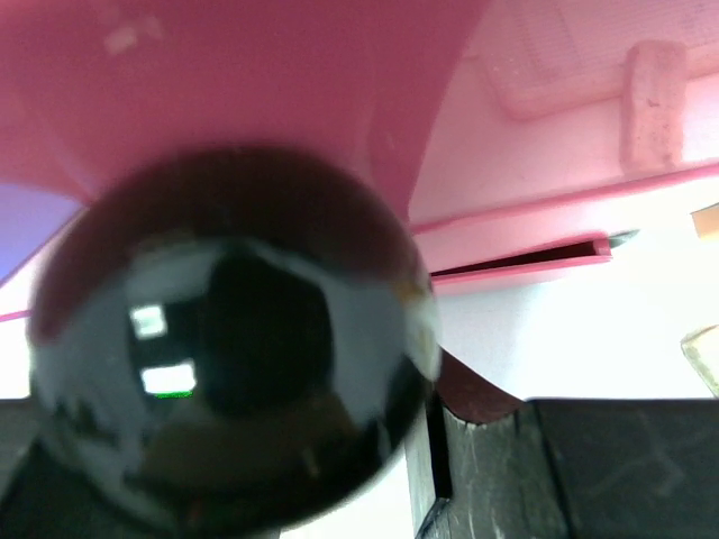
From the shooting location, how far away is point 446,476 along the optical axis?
0.176 ft

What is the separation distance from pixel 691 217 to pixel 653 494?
195 mm

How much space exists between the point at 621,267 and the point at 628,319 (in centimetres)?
2.1

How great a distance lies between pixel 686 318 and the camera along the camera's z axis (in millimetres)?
175

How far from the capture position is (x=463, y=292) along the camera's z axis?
0.178m

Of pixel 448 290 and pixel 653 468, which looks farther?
pixel 448 290

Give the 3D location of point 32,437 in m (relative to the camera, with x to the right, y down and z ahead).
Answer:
(-0.025, 0.013, 0.032)

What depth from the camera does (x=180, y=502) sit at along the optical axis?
0.048 meters

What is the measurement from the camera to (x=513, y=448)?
0.106 ft

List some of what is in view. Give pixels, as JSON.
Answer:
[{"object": "glossy black knob", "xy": [230, 338]}]

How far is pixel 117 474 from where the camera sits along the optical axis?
38 millimetres

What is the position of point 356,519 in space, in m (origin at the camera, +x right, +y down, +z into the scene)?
(-0.005, 0.099, 0.173)

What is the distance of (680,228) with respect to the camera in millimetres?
182

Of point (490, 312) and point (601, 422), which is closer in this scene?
point (601, 422)

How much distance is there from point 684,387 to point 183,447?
0.192m

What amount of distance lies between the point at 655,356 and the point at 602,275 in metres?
0.037

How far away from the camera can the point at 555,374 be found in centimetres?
17.6

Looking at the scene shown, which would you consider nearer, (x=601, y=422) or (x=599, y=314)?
(x=601, y=422)
